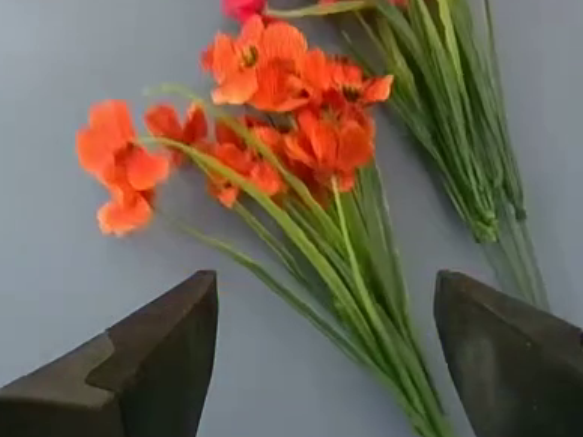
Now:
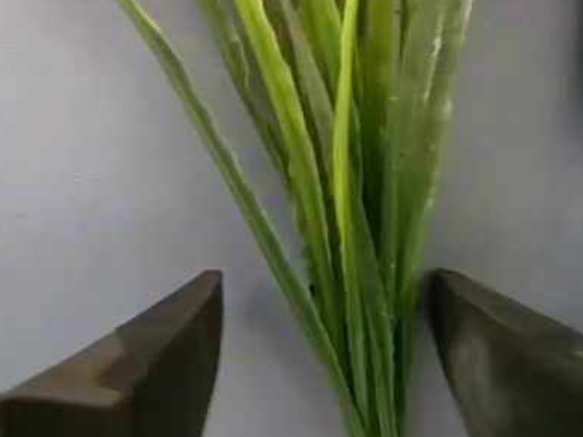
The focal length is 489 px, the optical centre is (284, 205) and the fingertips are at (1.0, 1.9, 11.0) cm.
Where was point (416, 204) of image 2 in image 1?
[401, 298]
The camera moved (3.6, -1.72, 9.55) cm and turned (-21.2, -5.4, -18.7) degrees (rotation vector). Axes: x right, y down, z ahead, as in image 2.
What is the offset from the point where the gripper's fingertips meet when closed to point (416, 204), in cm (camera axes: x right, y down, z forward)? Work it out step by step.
Match in image 1: (401, 298)
Lens distortion: small
Without the rotation = (401, 298) rotated by (21.2, 5.4, 18.7) degrees = (441, 159)
Parallax in y = 159 - 204 = -45 px
Pixels from centre = 159 - 205 = -46 px
Depth = (focal length * move down - pixels from centre * move ahead) / parallax = (489 * (-1.72) - (-46) * 9.55) / (-45) = (-841.08 - (-439.3)) / (-45) = -401.78 / (-45) = 8.9 cm
Right of the camera = (x - centre x) * depth / focal length = (416 - 284) * 8.9 / 489 = 2.4 cm
Down from the camera = (y - centre y) * depth / focal length = (204 - 205) * 8.9 / 489 = 0.0 cm
From the fingertips = (right, down, depth) - fingertips = (2.4, 0.0, 8.9) - (1.0, 1.9, 11.0) = (1.4, -1.9, -2.1) cm
Between the fingers? no
